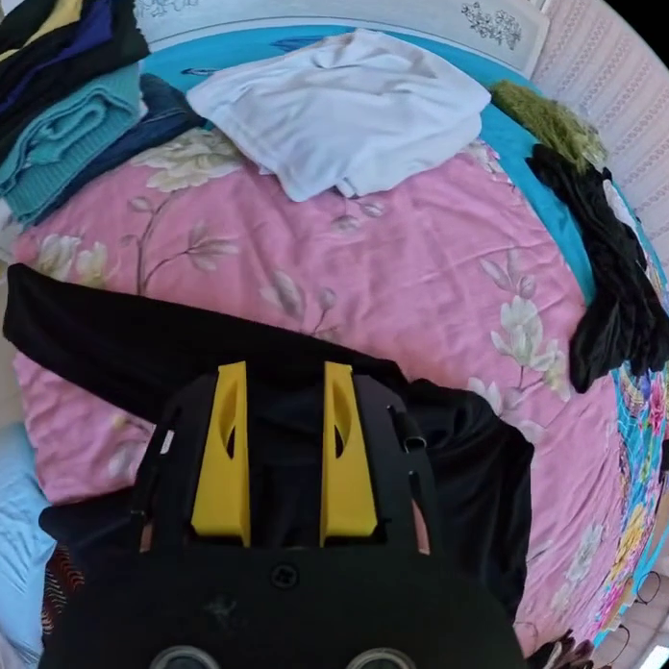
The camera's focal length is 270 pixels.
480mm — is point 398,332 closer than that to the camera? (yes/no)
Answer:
Yes.
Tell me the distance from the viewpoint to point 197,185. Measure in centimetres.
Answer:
Approx. 27.3cm.
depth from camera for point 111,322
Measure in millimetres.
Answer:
Approx. 213mm.
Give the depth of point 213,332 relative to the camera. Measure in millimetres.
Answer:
Approx. 231mm.
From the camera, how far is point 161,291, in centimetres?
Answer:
Approx. 23.5cm.
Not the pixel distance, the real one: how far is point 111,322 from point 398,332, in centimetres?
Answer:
Approx. 29.5cm.
